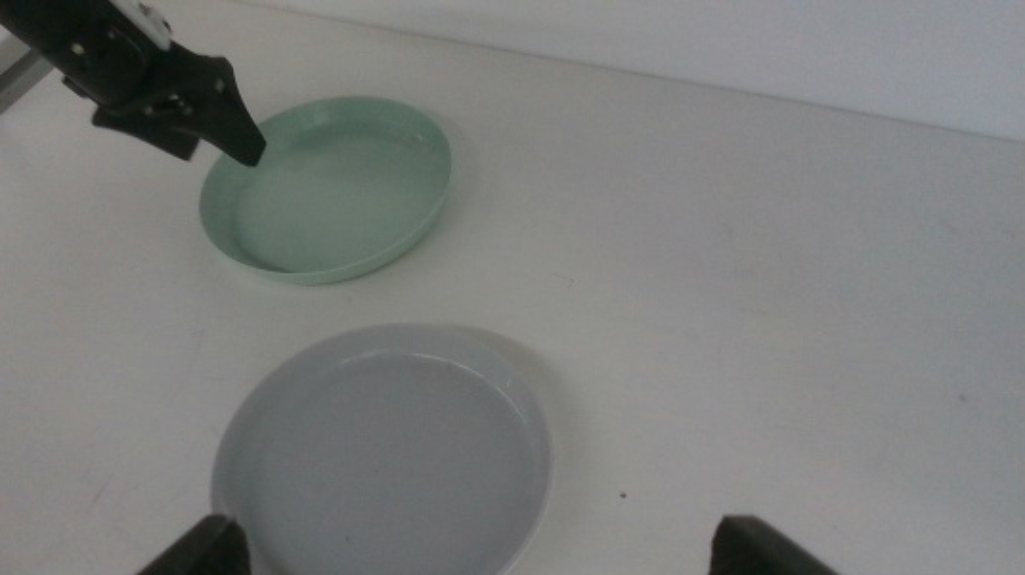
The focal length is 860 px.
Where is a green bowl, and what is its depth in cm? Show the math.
Location: (314, 216)
Endpoints: (207, 231), (449, 150)
Apparent size = √((449 − 207)² + (231 − 150)²) = 255 px
Real size ≈ 18.2 cm
Depth = focal length × real size ÷ apparent size = 860 × 18.2 ÷ 255 = 61.4 cm
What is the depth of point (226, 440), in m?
0.482
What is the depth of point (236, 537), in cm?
10.9
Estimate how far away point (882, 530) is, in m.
0.413
